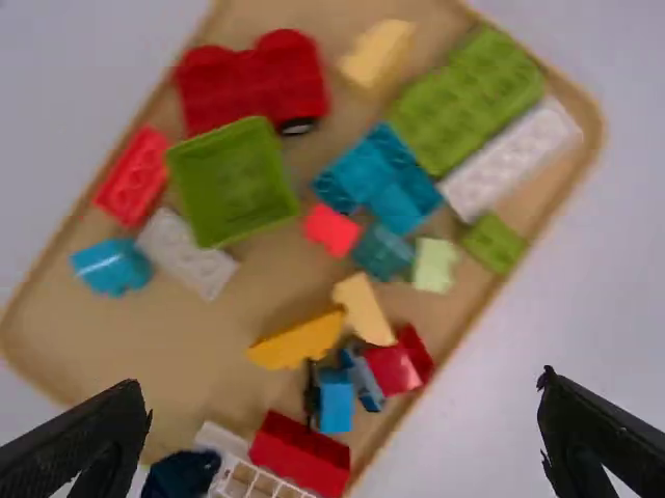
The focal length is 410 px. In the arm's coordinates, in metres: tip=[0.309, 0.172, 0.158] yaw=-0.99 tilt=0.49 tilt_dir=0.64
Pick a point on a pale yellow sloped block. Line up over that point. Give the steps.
Pale yellow sloped block: at (363, 309)
Going straight down, the gripper lands at: (351, 317)
Gap right in the picture: about 0.007 m
Gap up in the picture: about 0.005 m
Picture right, in the arm's axes = (cos(yaw), sin(yaw)) = (cos(-0.99), sin(-0.99)) = (0.549, -0.836)
Picture up, in the arm's axes = (-sin(yaw), cos(yaw)) = (0.836, 0.549)
Move = gap right * picture right + gap up * picture up = 0.007 * (0.549, -0.836) + 0.005 * (0.836, 0.549) = (0.008, -0.003) m
Goal = tip + move = (0.309, 0.172) + (0.008, -0.003) = (0.317, 0.169) m
Length of the move = sqrt(0.008^2 + (-0.003)^2) = 0.009 m
Lined up before the move (within 0.02 m)? 0.009 < 0.02, so yes
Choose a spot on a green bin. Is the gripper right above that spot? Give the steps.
Green bin: at (231, 182)
Going straight down, the gripper lands at: (351, 317)
Gap right in the picture: about -0.071 m
Gap up in the picture: about 0.083 m
Picture right, in the arm's axes = (cos(yaw), sin(yaw)) = (cos(-0.99), sin(-0.99)) = (0.549, -0.836)
Picture up, in the arm's axes = (-sin(yaw), cos(yaw)) = (0.836, 0.549)
Move = gap right * picture right + gap up * picture up = -0.071 * (0.549, -0.836) + 0.083 * (0.836, 0.549) = (0.030, 0.105) m
Goal = tip + move = (0.309, 0.172) + (0.030, 0.105) = (0.339, 0.277) m
Length of the move = sqrt(0.030^2 + 0.105^2) = 0.109 m
Lined up (within 0.02 m)? 0.109 >= 0.02, so no
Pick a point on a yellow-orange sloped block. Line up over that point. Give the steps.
Yellow-orange sloped block: at (298, 341)
Going straight down, the gripper lands at: (351, 317)
Gap right in the picture: about -0.032 m
Gap up in the picture: about -0.015 m
Picture right, in the arm's axes = (cos(yaw), sin(yaw)) = (cos(-0.99), sin(-0.99)) = (0.549, -0.836)
Picture up, in the arm's axes = (-sin(yaw), cos(yaw)) = (0.836, 0.549)
Move = gap right * picture right + gap up * picture up = -0.032 * (0.549, -0.836) + (-0.015) * (0.836, 0.549) = (-0.030, 0.019) m
Goal = tip + move = (0.309, 0.172) + (-0.030, 0.019) = (0.279, 0.191) m
Length of the move = sqrt((-0.030)^2 + 0.019^2) = 0.036 m
Lined up before the move (within 0.02 m)? 0.036 >= 0.02, so no
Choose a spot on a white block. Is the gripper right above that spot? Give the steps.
White block: at (511, 156)
Going straight down, the gripper lands at: (351, 317)
Gap right in the picture: about 0.104 m
Gap up in the picture: about 0.102 m
Picture right, in the arm's axes = (cos(yaw), sin(yaw)) = (cos(-0.99), sin(-0.99)) = (0.549, -0.836)
Picture up, in the arm's axes = (-sin(yaw), cos(yaw)) = (0.836, 0.549)
Move = gap right * picture right + gap up * picture up = 0.104 * (0.549, -0.836) + 0.102 * (0.836, 0.549) = (0.142, -0.031) m
Goal = tip + move = (0.309, 0.172) + (0.142, -0.031) = (0.451, 0.141) m
Length of the move = sqrt(0.142^2 + (-0.031)^2) = 0.145 m
Lined up (within 0.02 m)? 0.145 >= 0.02, so no
